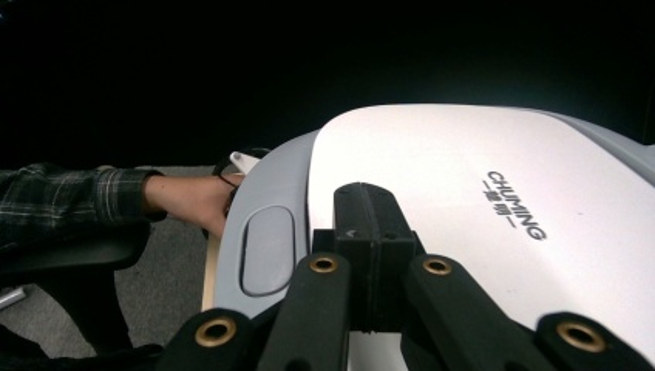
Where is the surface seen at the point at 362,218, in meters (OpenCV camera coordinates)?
(0.009, 0.009, 0.086)

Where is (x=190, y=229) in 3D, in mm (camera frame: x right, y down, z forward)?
(-556, 181, 1370)

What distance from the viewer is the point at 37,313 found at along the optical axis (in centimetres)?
117.4

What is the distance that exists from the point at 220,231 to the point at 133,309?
973mm

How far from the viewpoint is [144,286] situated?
1.19 m

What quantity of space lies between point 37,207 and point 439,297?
466mm

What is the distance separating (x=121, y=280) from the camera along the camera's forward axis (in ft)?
3.95

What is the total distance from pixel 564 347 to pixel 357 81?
810 mm

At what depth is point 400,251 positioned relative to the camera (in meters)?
0.08

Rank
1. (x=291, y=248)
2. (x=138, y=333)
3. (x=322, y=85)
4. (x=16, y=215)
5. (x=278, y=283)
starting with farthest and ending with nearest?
(x=138, y=333) → (x=322, y=85) → (x=16, y=215) → (x=291, y=248) → (x=278, y=283)

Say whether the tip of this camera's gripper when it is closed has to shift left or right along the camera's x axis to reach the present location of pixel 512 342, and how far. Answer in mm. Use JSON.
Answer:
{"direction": "right", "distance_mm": 20}

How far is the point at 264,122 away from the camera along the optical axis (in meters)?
0.86

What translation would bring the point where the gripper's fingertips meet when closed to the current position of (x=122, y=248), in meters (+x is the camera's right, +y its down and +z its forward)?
(-0.257, 0.070, 0.293)

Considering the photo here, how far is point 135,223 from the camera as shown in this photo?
1.306 feet

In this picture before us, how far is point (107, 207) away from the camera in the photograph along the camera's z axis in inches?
15.09

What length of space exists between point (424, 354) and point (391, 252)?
2.1cm

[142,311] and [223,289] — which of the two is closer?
[223,289]

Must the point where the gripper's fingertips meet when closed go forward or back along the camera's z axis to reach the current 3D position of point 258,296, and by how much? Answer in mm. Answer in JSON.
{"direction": "back", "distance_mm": 22}

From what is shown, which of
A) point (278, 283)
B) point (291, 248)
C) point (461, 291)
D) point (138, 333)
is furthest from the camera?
point (138, 333)

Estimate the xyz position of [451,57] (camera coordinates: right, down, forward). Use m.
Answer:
(0.299, -0.304, 0.801)

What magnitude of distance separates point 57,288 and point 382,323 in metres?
0.49

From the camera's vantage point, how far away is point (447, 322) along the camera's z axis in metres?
0.06

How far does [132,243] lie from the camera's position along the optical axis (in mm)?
411

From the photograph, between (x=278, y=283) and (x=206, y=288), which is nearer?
(x=278, y=283)

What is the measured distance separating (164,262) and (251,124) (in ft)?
2.39

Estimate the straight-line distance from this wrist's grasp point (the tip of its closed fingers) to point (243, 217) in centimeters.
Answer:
5.5
